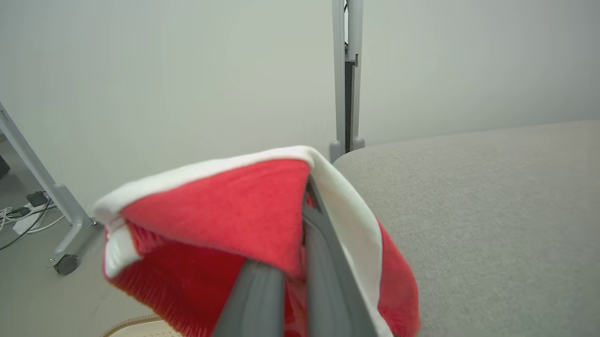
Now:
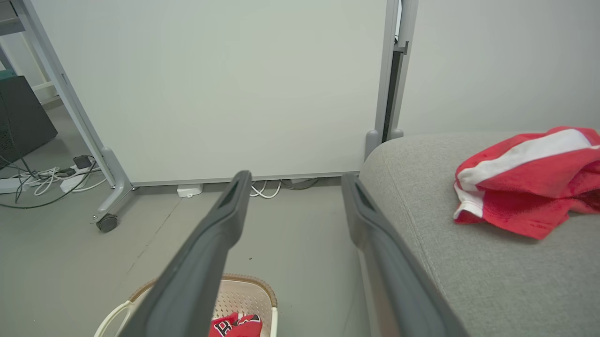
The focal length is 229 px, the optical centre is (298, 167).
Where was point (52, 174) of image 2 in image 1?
[4, 215]
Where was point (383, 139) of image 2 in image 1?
[346, 150]
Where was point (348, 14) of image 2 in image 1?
[296, 31]
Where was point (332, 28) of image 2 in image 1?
[282, 46]
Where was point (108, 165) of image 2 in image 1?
[64, 201]
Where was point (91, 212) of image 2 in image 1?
[48, 255]
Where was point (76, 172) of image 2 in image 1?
[30, 211]
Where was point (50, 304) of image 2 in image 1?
out of view
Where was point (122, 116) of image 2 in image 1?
[71, 149]
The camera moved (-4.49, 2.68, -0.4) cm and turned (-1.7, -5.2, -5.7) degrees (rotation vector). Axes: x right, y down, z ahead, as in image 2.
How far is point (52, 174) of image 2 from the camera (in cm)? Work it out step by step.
In image 1: (4, 215)
Lens distortion: too large to triangulate
Depth ≈ 109.6 cm
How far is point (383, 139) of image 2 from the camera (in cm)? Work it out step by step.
In image 1: (346, 150)
Lens distortion: small
With the camera's turn undone = (346, 150) rotated by (1.7, 5.2, 5.7) degrees = (370, 149)
Shift in x = 370 - 383 = -13 px
Pixels from centre = 370 - 298 = 72 px
Depth = (focal length × move right - pixels from centre × move ahead) / shift = (229 × (-4.49) - 72 × (-0.4)) / (-13) = (-1028.21 - (-28.8)) / (-13) = -999.41 / (-13) = 76.9 cm
